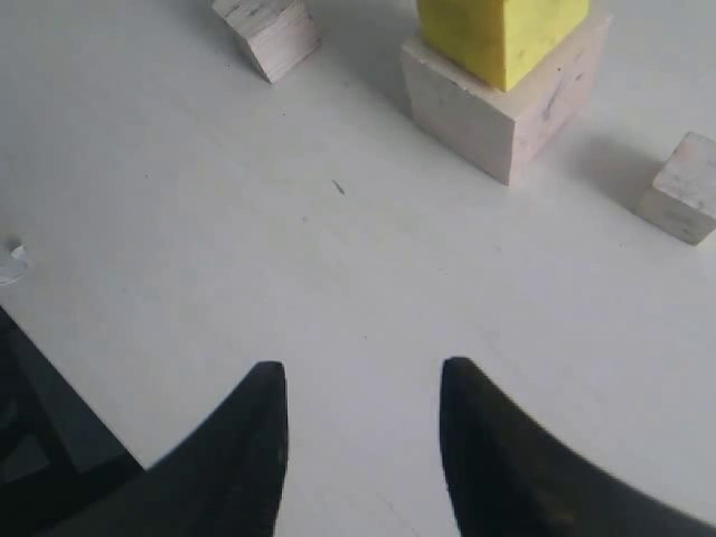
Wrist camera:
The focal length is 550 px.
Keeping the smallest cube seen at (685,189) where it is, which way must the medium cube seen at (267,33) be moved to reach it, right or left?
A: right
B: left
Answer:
A
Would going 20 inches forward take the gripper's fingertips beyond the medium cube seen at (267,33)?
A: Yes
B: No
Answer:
A
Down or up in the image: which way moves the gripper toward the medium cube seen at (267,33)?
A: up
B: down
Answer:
A
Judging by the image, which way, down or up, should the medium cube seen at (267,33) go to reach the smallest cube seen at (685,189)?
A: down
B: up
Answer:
A
